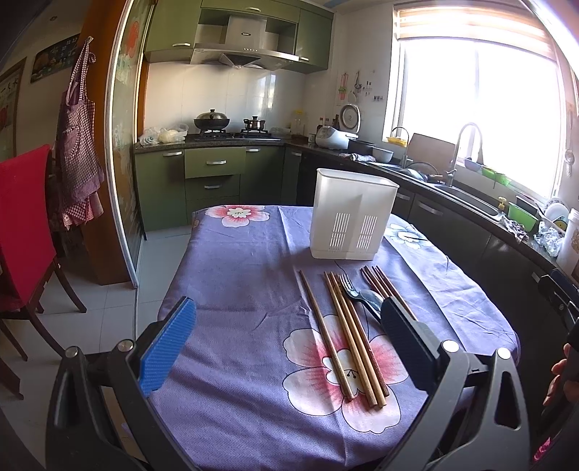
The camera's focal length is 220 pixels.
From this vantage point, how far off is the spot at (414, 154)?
~1291 mm
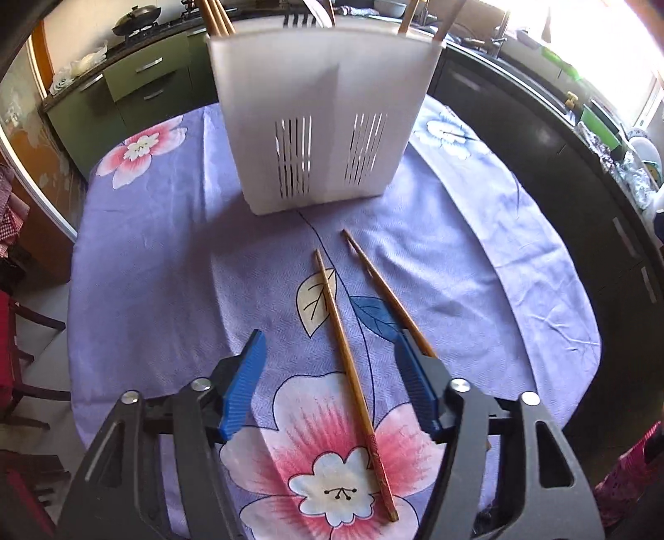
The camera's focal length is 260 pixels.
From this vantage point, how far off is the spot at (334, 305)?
~184 mm
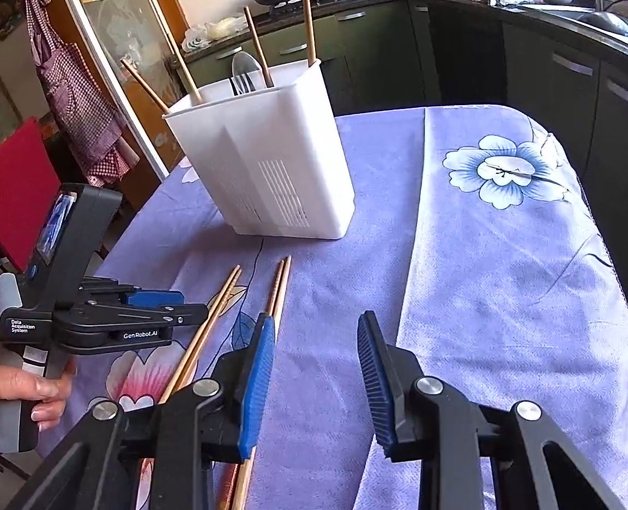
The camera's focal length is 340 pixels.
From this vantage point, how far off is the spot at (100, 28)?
~930 mm
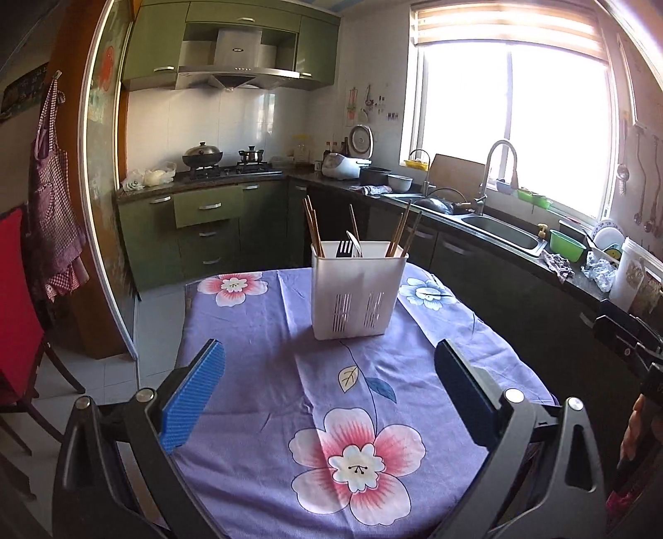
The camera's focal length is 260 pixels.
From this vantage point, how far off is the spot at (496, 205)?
~1164 mm
